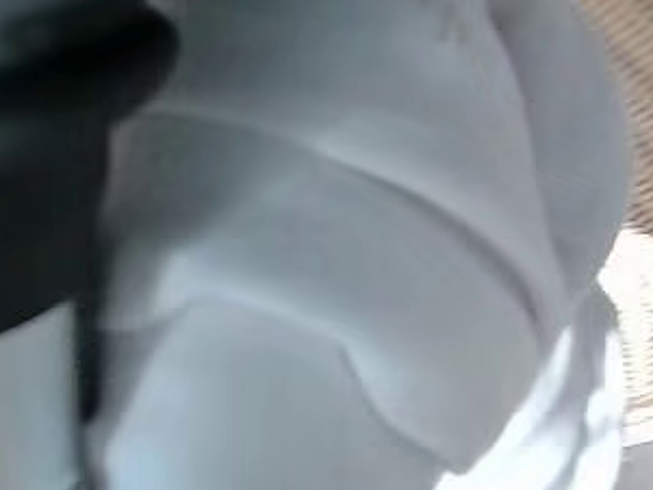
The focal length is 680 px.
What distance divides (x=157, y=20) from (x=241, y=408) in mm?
46

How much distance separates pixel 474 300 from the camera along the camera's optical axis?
3.58 inches

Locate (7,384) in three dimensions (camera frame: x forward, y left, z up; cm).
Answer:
(7.1, 3.4, -1.5)

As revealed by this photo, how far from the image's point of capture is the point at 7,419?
0.07 m

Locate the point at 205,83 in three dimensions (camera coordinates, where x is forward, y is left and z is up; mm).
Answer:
(91, 16, 22)

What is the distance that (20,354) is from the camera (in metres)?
0.07

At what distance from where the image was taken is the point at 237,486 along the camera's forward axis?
84 mm

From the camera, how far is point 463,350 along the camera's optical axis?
9.1 cm

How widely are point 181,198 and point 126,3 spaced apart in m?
0.03

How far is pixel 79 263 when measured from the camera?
0.232ft

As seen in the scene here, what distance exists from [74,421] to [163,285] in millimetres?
20

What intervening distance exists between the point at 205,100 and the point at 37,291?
0.04 meters

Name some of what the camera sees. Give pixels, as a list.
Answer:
- white clothes [350,248]

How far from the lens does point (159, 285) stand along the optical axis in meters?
0.08

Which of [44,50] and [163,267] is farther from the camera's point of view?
[163,267]

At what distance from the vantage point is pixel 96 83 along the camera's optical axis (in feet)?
0.20
